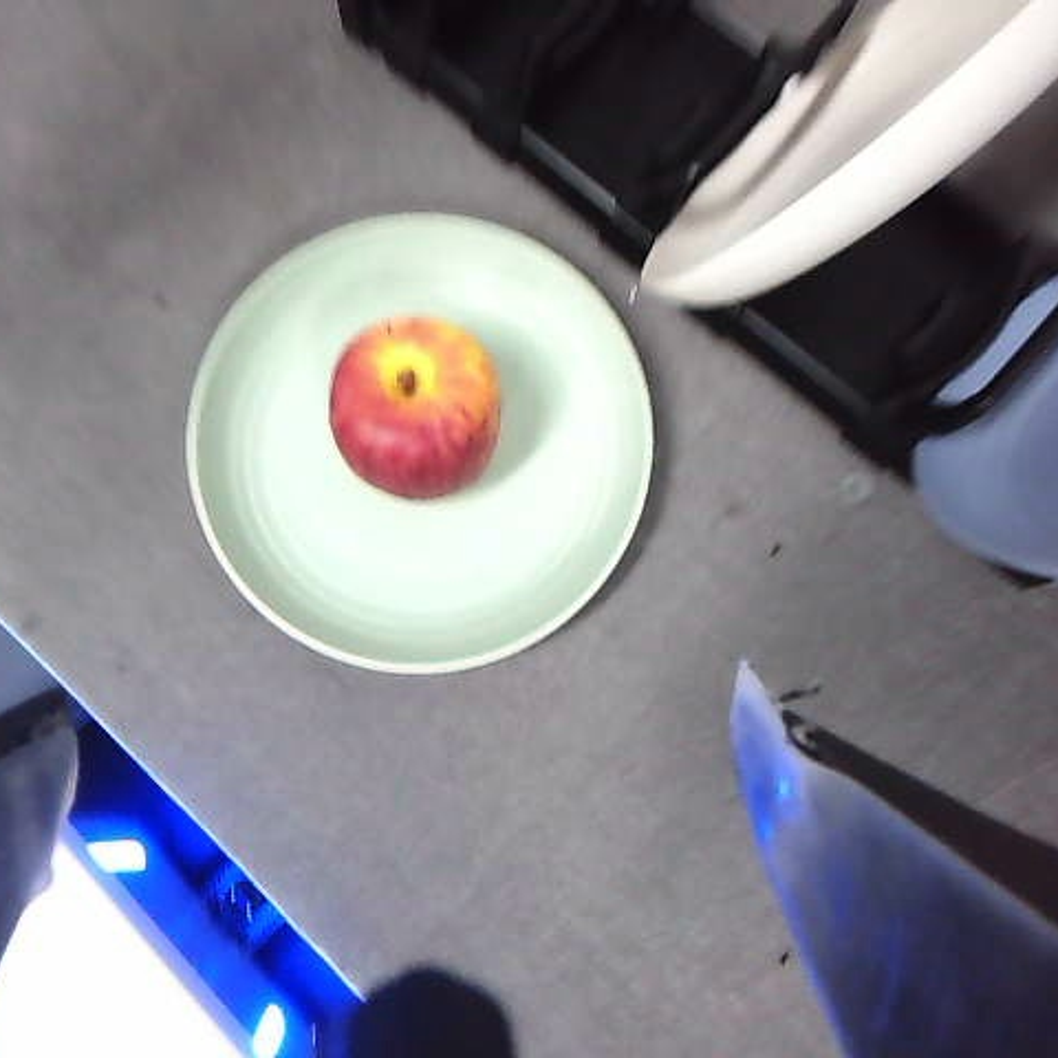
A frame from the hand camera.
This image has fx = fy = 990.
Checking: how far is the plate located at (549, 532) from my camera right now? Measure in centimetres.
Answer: 43.3 cm
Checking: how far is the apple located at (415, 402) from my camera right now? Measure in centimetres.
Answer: 38.1 cm
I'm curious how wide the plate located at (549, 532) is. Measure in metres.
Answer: 0.199 m
